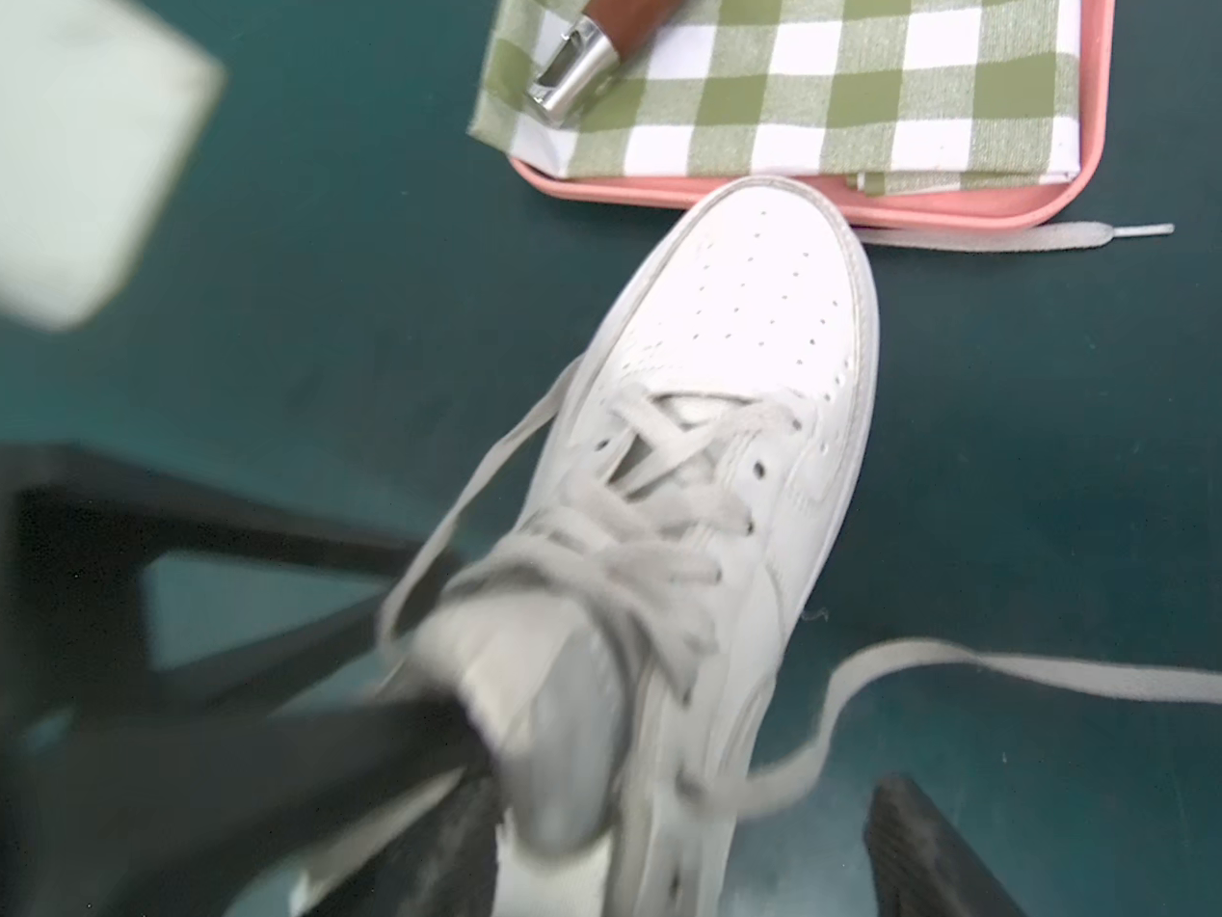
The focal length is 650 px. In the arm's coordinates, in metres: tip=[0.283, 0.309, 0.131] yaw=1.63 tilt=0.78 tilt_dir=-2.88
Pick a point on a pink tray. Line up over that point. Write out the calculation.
Pink tray: pixel (1097, 53)
Going straight down, the gripper lands at: (737, 737)
Error right in the image ≈ 0.130 m
Error up in the image ≈ 0.209 m
Image right, in the arm's axes = (cos(yaw), sin(yaw)) = (cos(1.63), sin(1.63)) = (-0.059, 0.998)
Image up, in the arm's axes = (-sin(yaw), cos(yaw)) = (-0.998, -0.059)
Move = error right · image right + error up · image up = 0.130 · (-0.059, 0.998) + 0.209 · (-0.998, -0.059) = (-0.216, 0.117) m
New position = tip + move = (0.283, 0.309) + (-0.216, 0.117) = (0.067, 0.426) m
Length of the move = √((-0.216)² + 0.117²) = 0.246 m
Lined up before the move (within 0.02 m)? 0.246 ≥ 0.02, so no
